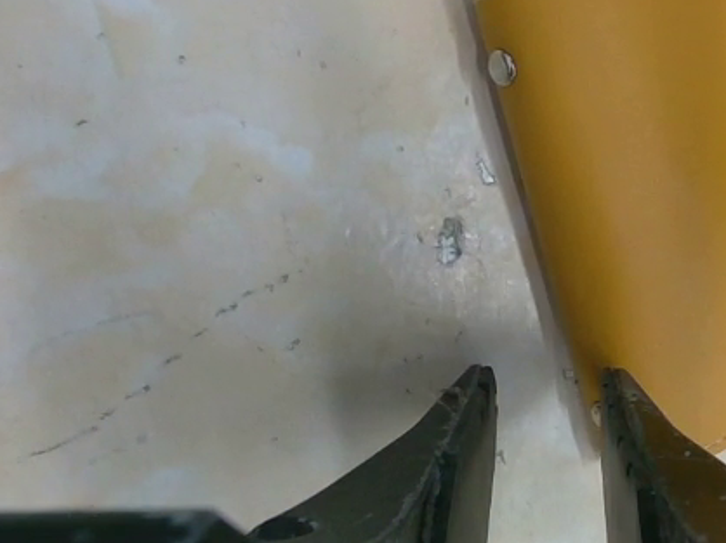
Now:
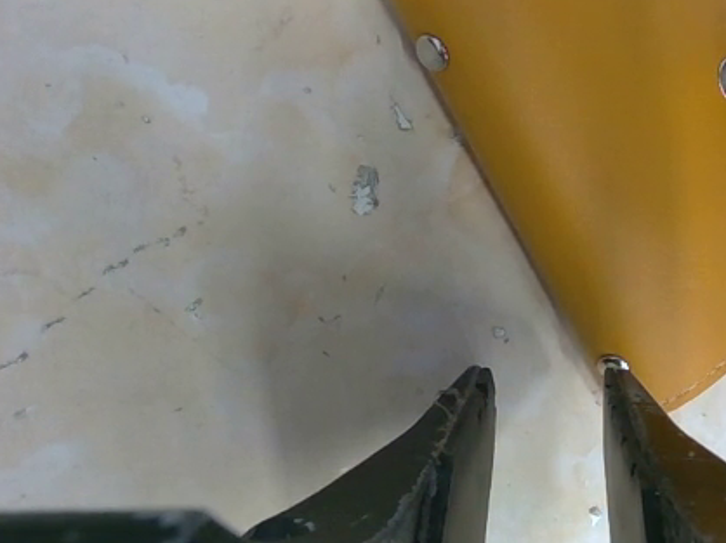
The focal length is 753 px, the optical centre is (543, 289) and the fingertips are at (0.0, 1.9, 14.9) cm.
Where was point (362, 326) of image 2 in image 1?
[441, 366]
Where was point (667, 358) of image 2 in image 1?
[715, 395]
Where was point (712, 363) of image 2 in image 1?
out of view
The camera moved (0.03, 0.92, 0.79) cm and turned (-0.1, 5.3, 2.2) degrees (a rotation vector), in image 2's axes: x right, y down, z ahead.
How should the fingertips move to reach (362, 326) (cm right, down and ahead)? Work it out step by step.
In image 1: (441, 366)
Lens distortion: small
With the camera's turn undone = (441, 366) rotated by (0.1, -5.3, -2.2) degrees = (372, 371)
Parallax in y = 371 - 326 = 45 px
Pixels from centre = 371 - 289 = 82 px
Depth = (focal length * move down - pixels from centre * move ahead) / parallax = (753 * 0.92 - 82 * 0.79) / 45 = (692.76 - 64.78) / 45 = 627.98 / 45 = 14.0 cm
Right of the camera = (x - centre x) * depth / focal length = (362 - 543) * 14.0 / 753 = -3.4 cm
Down from the camera = (y - centre y) * depth / focal length = (326 - 289) * 14.0 / 753 = 0.7 cm
From the fingertips = (right, down, depth) - fingertips = (-3.4, 0.7, 14.0) - (0.0, 1.9, 14.9) = (-3.4, -1.2, -0.9) cm
Between the fingers? maybe
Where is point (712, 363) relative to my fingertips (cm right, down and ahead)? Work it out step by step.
In image 1: out of view, so can't triangulate
Estimated depth ≈ 16.6 cm
Right of the camera = (x - centre x) * depth / focal length = (712 - 543) * 16.6 / 753 = 3.7 cm
Down from the camera = (y - centre y) * depth / focal length = (363 - 289) * 16.6 / 753 = 1.6 cm
From the fingertips = (right, down, depth) - fingertips = (3.7, 1.6, 16.6) - (0.0, 1.9, 14.9) = (3.7, -0.3, 1.7) cm
Between the fingers? maybe
